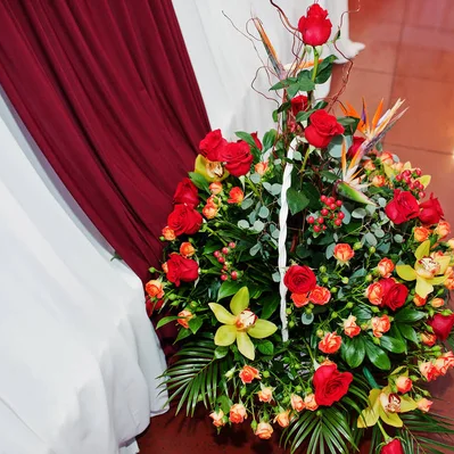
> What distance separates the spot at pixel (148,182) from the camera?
Around 140 cm
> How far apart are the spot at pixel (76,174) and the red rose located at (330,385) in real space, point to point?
Around 50 cm
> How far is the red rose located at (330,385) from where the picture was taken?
Around 125 cm
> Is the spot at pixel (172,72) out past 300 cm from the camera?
No
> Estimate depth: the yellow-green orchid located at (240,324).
Around 130 cm
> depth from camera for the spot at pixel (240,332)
Around 132 cm
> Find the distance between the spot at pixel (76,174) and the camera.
Around 126 cm
